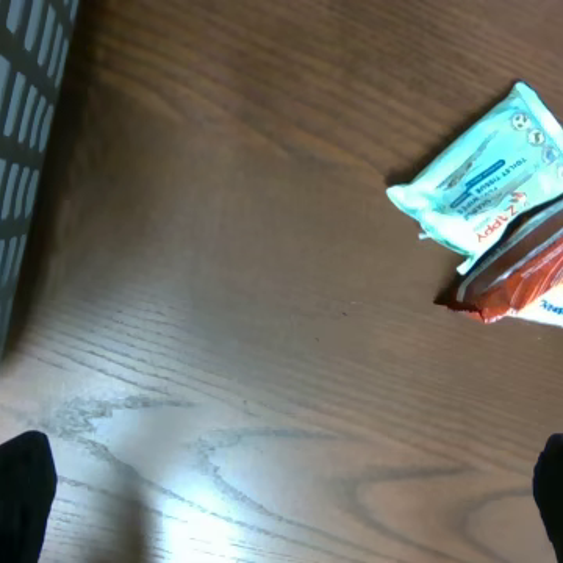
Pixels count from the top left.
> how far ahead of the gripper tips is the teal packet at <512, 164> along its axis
27 centimetres.
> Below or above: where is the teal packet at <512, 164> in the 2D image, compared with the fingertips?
Above.
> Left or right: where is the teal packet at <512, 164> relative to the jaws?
Right.
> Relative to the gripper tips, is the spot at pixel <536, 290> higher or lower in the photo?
Higher.
